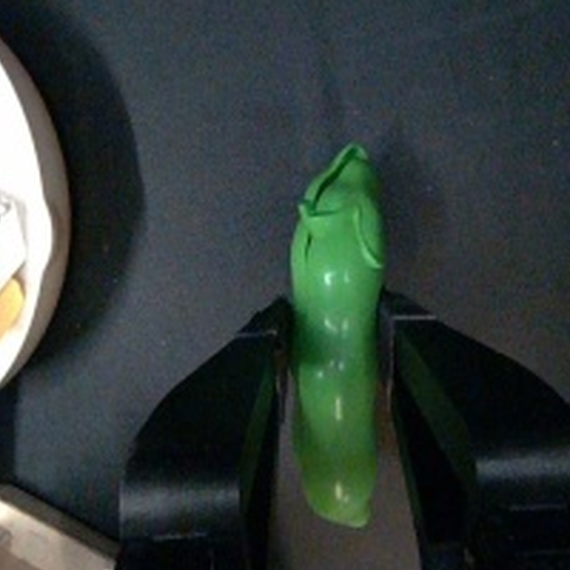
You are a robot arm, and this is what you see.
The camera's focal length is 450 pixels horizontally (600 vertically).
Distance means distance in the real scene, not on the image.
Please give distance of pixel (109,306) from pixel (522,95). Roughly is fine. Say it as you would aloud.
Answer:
Eighteen centimetres
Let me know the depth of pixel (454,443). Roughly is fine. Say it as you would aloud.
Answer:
Eight centimetres
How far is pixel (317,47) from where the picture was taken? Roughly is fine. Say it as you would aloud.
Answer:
Seventeen centimetres
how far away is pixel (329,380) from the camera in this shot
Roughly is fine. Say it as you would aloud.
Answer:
Thirteen centimetres
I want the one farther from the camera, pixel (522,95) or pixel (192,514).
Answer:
Pixel (522,95)
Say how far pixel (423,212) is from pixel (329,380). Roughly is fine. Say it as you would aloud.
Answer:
Seven centimetres
